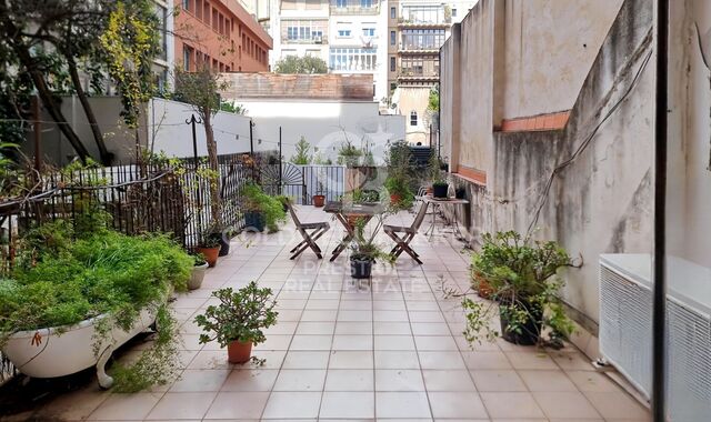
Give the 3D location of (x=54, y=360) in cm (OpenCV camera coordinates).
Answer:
(-162, 80, 293)

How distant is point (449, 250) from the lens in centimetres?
789

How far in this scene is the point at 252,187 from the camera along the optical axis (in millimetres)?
9312

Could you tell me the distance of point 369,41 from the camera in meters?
39.1

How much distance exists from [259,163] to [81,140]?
11.5 ft

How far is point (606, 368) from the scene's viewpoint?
3.51 m

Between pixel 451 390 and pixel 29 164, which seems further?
pixel 29 164

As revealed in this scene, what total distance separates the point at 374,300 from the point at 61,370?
2934 millimetres

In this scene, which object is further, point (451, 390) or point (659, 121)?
point (451, 390)

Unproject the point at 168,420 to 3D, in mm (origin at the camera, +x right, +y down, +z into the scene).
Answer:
(-994, 1112, 2896)

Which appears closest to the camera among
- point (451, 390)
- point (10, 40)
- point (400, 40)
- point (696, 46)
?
point (696, 46)

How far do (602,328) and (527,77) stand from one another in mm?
3577

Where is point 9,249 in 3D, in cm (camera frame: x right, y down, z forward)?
(-224, 25, 354)

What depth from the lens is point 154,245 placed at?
396 centimetres

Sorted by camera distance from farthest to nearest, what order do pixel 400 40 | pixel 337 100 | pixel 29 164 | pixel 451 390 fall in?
pixel 400 40 → pixel 337 100 → pixel 29 164 → pixel 451 390

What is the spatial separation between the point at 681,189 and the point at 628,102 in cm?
78

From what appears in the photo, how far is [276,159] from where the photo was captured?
1478cm

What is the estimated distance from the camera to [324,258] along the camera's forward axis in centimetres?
736

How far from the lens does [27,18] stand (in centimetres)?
629

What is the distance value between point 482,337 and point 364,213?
3.45m

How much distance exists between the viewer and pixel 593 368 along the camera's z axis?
3.55m

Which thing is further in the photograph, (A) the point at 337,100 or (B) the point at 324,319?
(A) the point at 337,100

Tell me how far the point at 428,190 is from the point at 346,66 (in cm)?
3029
